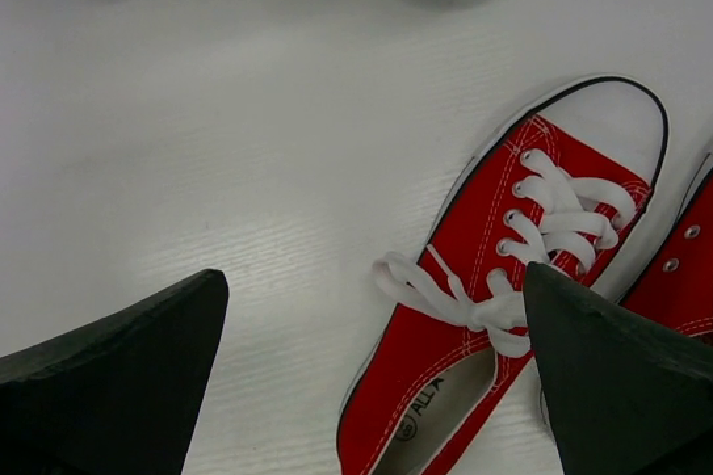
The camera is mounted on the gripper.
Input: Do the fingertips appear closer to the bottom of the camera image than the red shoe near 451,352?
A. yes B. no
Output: B
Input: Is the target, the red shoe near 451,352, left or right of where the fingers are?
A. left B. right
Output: B
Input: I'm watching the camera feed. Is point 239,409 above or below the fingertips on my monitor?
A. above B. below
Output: B
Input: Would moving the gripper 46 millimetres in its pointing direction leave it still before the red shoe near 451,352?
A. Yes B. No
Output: B
